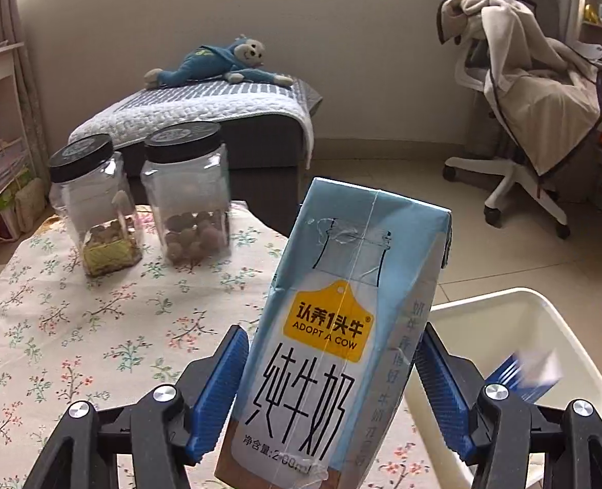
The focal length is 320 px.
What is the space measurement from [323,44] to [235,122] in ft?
2.320

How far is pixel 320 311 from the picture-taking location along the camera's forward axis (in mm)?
94

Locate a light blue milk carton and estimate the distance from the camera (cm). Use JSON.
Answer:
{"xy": [337, 354], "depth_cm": 8.8}

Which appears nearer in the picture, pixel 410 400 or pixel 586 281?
pixel 410 400

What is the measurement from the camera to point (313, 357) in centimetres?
9.0

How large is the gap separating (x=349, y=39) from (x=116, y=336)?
1187 millimetres

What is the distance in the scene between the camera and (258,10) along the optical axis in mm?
905

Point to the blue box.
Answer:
(522, 371)

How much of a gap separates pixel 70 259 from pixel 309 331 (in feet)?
1.524

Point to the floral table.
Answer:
(55,348)

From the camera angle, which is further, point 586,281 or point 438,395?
point 586,281

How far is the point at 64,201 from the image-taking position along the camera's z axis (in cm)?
29.8

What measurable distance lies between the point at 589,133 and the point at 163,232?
1.055 m

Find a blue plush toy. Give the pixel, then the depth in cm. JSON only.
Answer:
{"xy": [219, 61], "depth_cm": 78.9}

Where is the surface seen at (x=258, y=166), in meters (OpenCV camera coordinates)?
(-0.088, -0.161, 0.639)

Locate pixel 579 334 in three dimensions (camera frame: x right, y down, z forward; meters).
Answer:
(0.715, 0.233, 0.557)

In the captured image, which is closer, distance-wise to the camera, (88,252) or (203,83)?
(88,252)

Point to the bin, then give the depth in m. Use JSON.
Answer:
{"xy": [577, 363], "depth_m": 0.251}

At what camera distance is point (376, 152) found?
51.13 inches

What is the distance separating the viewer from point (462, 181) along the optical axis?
1182mm

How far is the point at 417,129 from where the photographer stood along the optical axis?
126.5 cm

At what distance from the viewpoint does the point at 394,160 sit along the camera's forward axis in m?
1.312

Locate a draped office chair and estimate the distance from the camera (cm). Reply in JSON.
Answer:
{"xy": [526, 102], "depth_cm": 63.1}
